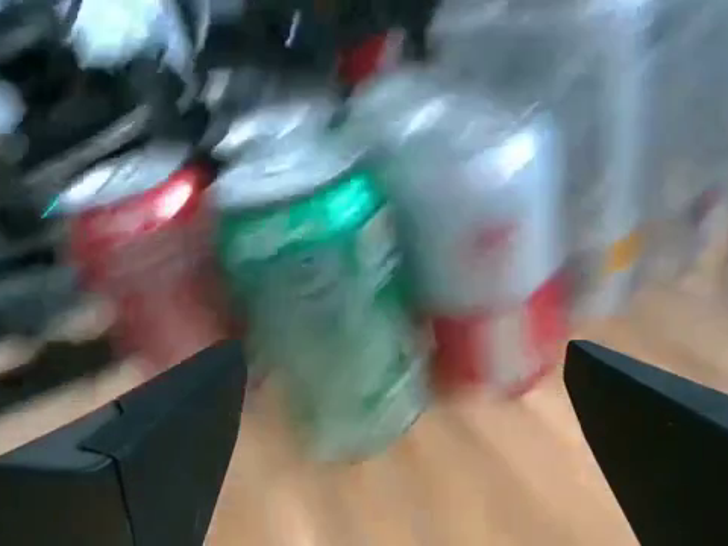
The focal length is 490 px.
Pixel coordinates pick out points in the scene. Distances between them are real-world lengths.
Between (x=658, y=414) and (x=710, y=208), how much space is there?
22.7 centimetres

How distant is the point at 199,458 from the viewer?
82mm

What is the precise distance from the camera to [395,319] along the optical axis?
187 mm

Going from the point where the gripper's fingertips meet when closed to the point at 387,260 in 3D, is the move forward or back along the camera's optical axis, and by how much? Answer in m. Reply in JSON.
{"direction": "forward", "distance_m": 0.069}

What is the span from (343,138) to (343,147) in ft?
0.174

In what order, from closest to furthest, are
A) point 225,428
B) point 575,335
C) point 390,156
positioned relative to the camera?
1. point 225,428
2. point 390,156
3. point 575,335

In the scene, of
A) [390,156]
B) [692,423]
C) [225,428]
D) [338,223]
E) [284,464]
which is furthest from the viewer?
[284,464]

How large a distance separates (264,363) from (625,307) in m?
0.187

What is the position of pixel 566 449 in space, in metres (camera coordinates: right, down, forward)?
(0.082, 0.072, 0.197)

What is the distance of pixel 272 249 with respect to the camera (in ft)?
0.513

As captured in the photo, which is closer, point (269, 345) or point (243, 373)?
point (243, 373)

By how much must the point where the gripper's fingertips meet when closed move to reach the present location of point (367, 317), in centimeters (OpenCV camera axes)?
(-1.1, -0.3, 6.7)

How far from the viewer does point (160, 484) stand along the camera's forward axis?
7.0 centimetres

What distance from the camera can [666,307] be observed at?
25.2cm

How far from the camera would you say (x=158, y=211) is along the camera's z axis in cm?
20.2

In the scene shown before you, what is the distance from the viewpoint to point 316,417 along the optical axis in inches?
7.60

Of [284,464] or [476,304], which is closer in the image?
[476,304]

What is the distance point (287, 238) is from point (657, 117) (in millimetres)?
184

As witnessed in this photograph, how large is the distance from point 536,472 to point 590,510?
2.3cm

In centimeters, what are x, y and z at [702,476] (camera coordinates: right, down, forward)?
(4.8, 2.9, 6.8)

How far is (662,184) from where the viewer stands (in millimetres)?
240

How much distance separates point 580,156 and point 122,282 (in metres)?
0.199

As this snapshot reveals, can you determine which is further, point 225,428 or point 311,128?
point 311,128

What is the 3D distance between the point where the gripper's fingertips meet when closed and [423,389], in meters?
0.115

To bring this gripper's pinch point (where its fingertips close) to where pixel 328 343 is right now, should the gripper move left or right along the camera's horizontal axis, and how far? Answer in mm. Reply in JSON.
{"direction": "left", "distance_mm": 25}

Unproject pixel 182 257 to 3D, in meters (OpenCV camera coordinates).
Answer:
(-0.077, -0.007, 0.211)

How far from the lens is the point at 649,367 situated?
0.088 meters
